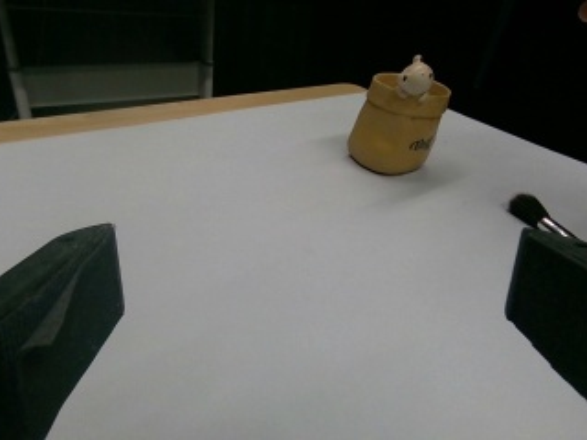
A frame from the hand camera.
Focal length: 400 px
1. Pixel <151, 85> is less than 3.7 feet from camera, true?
No.
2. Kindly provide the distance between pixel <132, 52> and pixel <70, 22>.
0.8 feet.
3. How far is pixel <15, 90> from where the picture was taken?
4.4 feet.
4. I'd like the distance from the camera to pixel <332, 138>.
1.5 feet.
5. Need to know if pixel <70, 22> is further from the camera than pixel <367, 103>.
Yes.
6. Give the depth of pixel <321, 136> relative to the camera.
1.5 feet.
